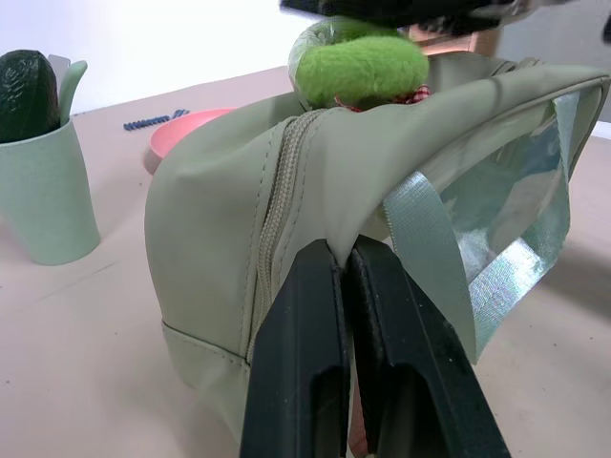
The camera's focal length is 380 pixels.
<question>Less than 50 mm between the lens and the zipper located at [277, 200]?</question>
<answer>No.</answer>
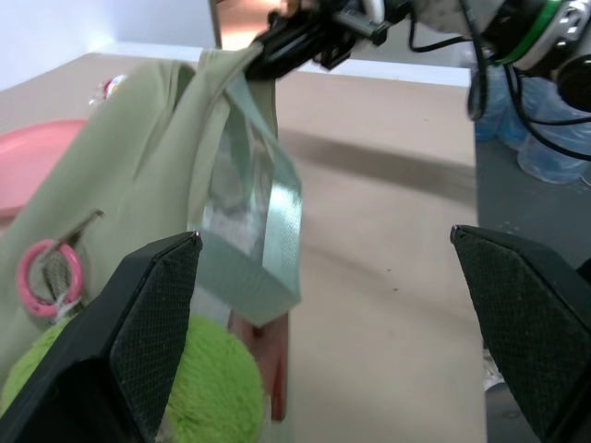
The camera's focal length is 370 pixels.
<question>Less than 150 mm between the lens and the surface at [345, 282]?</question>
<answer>No.</answer>
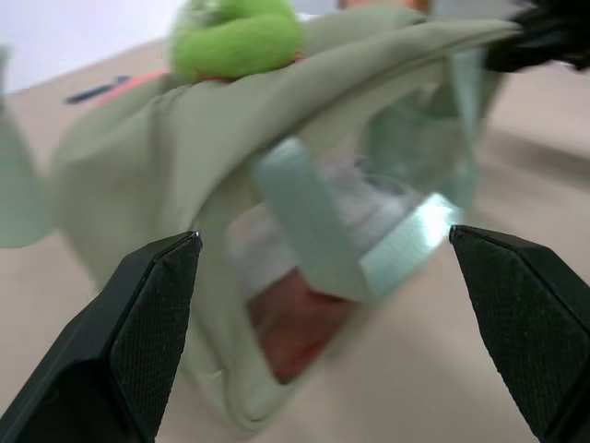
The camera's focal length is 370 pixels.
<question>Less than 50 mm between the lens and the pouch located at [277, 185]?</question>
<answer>No.</answer>
